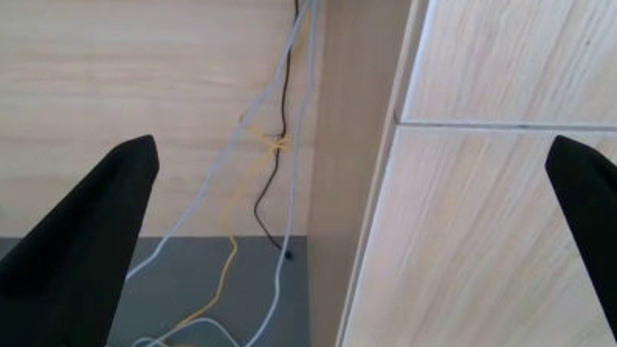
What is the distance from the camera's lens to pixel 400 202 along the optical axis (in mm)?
447

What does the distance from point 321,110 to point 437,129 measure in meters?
0.469

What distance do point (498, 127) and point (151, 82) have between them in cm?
70.1

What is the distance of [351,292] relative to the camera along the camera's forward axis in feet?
1.811

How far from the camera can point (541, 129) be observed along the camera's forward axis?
37.9 centimetres

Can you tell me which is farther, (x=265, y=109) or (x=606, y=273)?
(x=265, y=109)

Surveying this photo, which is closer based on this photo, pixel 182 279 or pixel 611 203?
pixel 611 203

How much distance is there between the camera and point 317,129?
94.9 cm

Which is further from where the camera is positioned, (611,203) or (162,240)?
(162,240)

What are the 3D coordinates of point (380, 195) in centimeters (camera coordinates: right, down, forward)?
(6.4, 2.1, 44.1)

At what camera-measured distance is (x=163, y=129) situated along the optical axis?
3.287 ft

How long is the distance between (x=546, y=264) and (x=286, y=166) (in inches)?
24.73

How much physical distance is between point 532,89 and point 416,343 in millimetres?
395

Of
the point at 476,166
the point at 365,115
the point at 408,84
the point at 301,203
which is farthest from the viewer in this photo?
the point at 301,203

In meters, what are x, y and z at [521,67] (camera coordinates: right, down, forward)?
(0.144, -0.071, 0.336)

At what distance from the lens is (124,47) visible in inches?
34.10

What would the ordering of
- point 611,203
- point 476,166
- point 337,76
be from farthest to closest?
point 337,76, point 476,166, point 611,203

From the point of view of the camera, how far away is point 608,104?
0.361m

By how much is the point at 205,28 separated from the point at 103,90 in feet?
0.804

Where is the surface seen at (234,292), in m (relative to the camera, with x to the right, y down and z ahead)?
(-0.167, 0.274, 1.163)

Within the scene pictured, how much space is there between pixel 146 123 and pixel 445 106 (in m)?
0.756

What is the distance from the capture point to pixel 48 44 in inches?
34.04

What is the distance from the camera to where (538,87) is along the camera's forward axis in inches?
13.77
